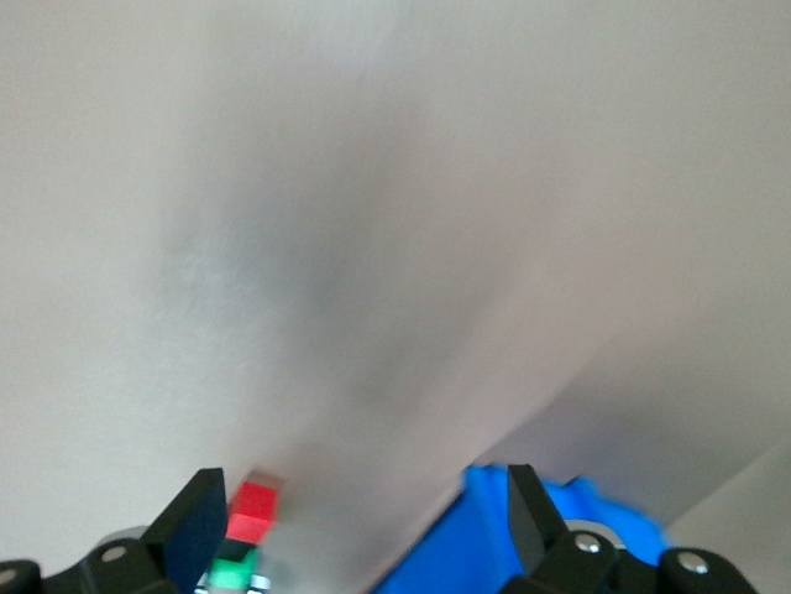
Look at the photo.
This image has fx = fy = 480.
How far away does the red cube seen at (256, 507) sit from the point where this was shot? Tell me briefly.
Depth: 450 mm.

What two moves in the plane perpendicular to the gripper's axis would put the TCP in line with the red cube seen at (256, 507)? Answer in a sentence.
You'd move 121 mm left and 170 mm down.

